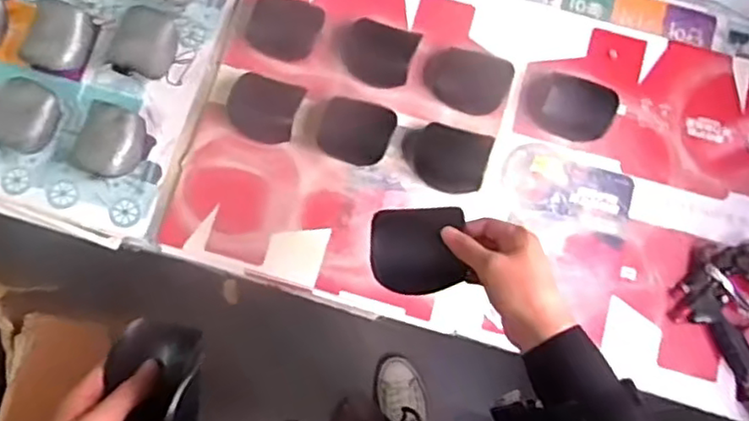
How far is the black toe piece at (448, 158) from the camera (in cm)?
85.9
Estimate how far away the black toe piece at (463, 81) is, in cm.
87.4
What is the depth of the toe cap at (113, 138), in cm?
87.2
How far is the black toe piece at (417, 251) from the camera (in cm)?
65.2
